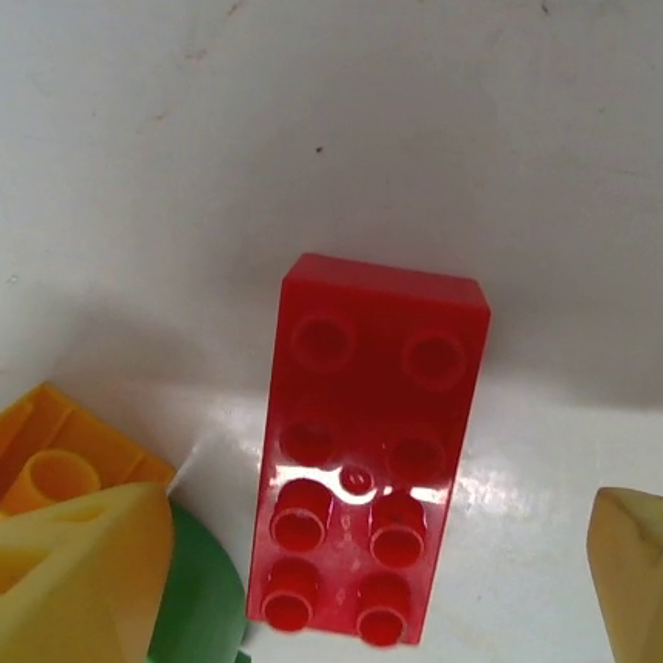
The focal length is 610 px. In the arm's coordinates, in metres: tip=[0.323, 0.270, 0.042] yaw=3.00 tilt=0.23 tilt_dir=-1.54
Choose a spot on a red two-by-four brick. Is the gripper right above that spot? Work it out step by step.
Red two-by-four brick: pixel (369, 446)
Where the gripper would land: (383, 498)
Error right in the image: about -0.002 m
Error up in the image: about 0.010 m
Image right, in the arm's axes = (cos(yaw), sin(yaw)) = (cos(3.00), sin(3.00)) = (-0.990, 0.141)
Image up, in the arm's axes = (-sin(yaw), cos(yaw)) = (-0.141, -0.990)
Move = error right * image right + error up * image up = -0.002 * (-0.990, 0.141) + 0.010 * (-0.141, -0.990) = (0.001, -0.010) m
Goal = tip + move = (0.323, 0.270) + (0.001, -0.010) = (0.324, 0.260) m
Distance to move = sqrt(0.001^2 + (-0.010)^2) = 0.010 m
Lined up (within 0.02 m)? 0.010 < 0.02, so yes
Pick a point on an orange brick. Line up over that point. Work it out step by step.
Orange brick: pixel (30, 469)
Where the gripper would land: (383, 498)
Error right in the image: about -0.057 m
Error up in the image: about 0.005 m
Image right, in the arm's axes = (cos(yaw), sin(yaw)) = (cos(3.00), sin(3.00)) = (-0.990, 0.141)
Image up, in the arm's axes = (-sin(yaw), cos(yaw)) = (-0.141, -0.990)
Move = error right * image right + error up * image up = -0.057 * (-0.990, 0.141) + 0.005 * (-0.141, -0.990) = (0.056, -0.013) m
Goal = tip + move = (0.323, 0.270) + (0.056, -0.013) = (0.379, 0.257) m
Distance to move = sqrt(0.056^2 + (-0.013)^2) = 0.057 m
Lined up before the move (within 0.02 m)? 0.057 >= 0.02, so no
